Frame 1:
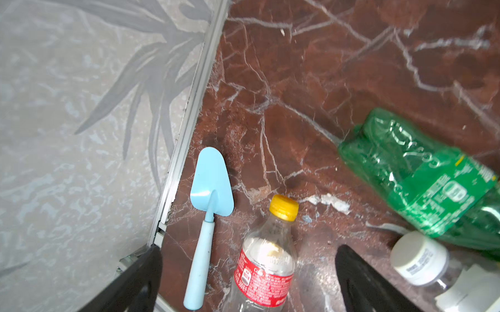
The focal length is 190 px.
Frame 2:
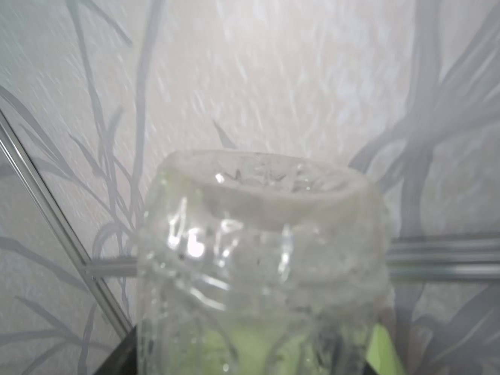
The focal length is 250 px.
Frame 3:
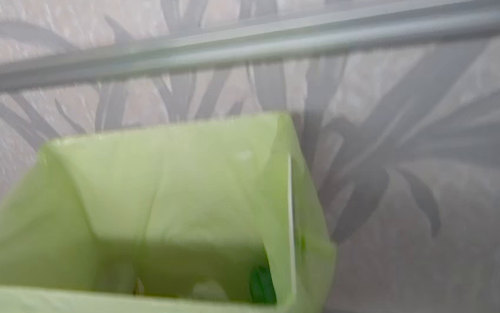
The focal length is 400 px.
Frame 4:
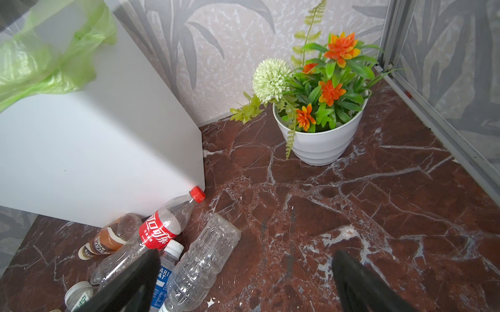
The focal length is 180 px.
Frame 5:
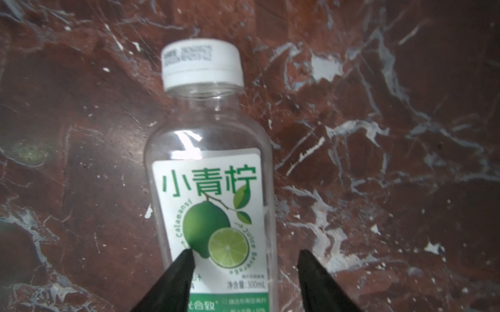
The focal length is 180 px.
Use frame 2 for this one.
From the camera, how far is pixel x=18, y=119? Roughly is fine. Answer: approx. 56 cm
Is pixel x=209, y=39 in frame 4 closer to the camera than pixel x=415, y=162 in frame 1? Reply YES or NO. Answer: NO
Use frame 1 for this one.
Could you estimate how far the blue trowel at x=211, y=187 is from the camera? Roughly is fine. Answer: approx. 27 cm
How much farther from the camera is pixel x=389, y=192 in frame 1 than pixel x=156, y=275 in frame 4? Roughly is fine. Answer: 7 cm
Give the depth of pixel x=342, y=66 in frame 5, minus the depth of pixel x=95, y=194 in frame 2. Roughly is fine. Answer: -44 cm
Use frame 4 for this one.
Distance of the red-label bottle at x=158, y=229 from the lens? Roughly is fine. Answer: approx. 32 cm
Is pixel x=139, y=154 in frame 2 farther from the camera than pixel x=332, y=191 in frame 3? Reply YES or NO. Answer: NO
